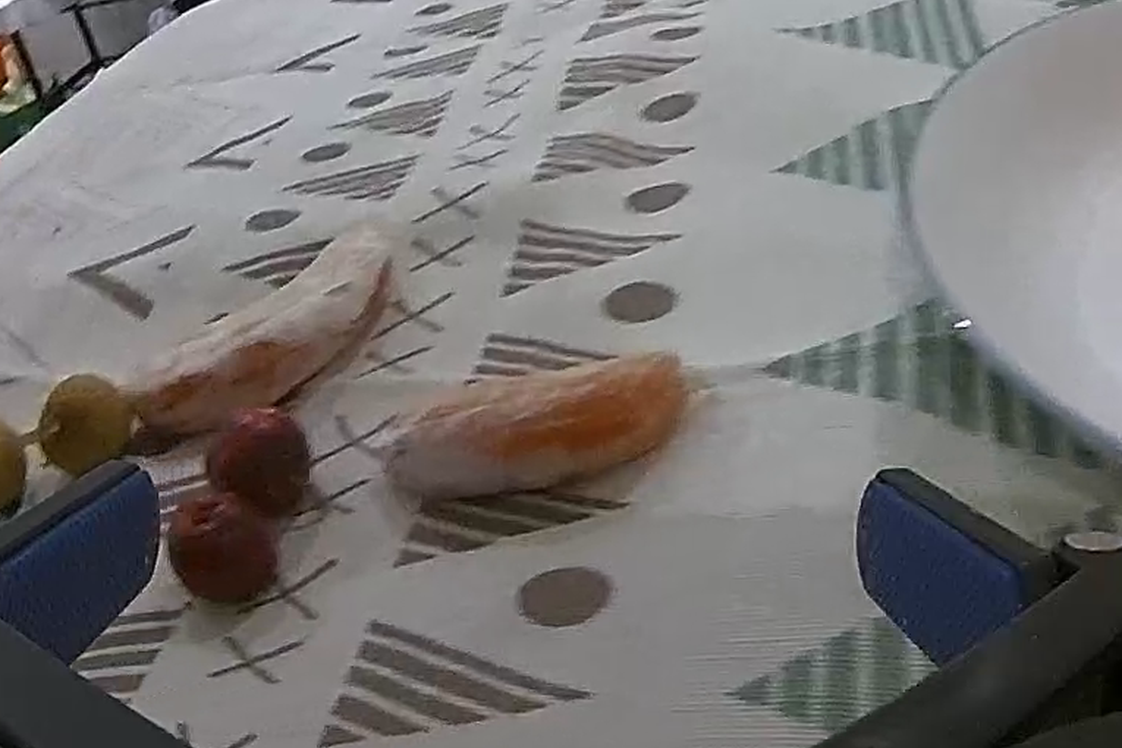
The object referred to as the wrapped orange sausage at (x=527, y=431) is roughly 66 millimeters long.
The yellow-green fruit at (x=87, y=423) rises 19 millimeters from the table.
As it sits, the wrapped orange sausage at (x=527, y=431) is 19 millimeters tall.
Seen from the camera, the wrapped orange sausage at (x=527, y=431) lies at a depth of 224 millimeters.
